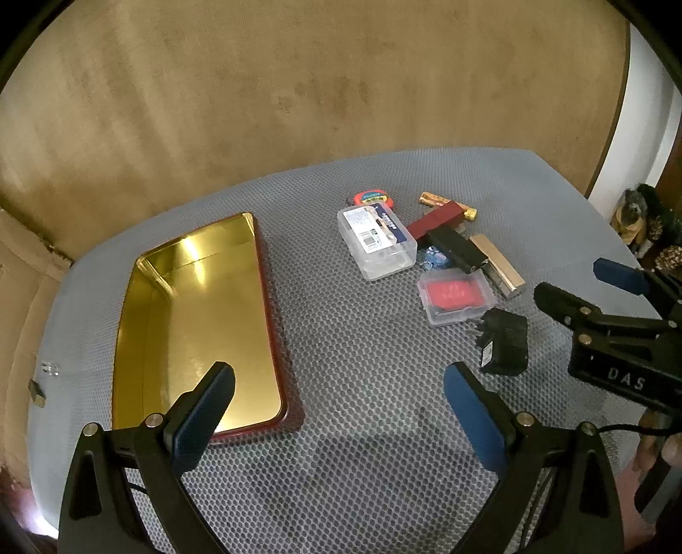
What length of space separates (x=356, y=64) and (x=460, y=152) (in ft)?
0.845

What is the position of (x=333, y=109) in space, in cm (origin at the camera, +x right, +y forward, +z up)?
(-0.7, 34.5, 27.7)

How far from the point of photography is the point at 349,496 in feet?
0.519

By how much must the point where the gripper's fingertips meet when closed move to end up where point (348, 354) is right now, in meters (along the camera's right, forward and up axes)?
(0.009, 0.100, -0.028)

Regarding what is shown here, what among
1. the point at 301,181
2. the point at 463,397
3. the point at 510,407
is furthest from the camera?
the point at 301,181

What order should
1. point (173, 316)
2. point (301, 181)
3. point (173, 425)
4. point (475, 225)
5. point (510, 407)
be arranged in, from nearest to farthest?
point (173, 425) < point (510, 407) < point (173, 316) < point (475, 225) < point (301, 181)

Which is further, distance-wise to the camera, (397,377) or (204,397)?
(397,377)

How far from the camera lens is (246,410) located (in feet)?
0.675

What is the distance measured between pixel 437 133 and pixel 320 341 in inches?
16.94

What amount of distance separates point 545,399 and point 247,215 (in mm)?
377

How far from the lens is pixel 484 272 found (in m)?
0.265

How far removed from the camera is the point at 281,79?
284mm

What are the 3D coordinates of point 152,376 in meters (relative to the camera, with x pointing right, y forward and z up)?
(-0.202, 0.218, -0.100)

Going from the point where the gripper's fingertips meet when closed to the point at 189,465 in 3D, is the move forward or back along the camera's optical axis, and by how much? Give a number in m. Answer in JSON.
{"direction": "back", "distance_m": 0.072}

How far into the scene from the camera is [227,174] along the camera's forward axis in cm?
39.0

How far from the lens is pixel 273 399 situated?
0.691 ft

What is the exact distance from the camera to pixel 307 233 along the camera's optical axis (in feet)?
1.046

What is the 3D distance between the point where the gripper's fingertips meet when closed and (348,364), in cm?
10.0

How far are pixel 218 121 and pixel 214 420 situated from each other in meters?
0.401

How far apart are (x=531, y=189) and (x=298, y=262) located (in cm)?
42.5

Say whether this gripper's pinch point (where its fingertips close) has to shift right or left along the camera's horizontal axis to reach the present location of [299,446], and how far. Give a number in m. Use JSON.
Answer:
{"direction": "left", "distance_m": 0.033}

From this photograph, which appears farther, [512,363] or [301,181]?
[301,181]

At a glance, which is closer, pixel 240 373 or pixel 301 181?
pixel 240 373

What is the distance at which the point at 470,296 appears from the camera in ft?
0.750

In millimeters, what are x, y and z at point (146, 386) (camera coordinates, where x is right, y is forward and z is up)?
(-203, 207, -108)

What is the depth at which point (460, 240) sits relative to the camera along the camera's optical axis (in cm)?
25.7

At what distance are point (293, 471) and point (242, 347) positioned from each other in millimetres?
128
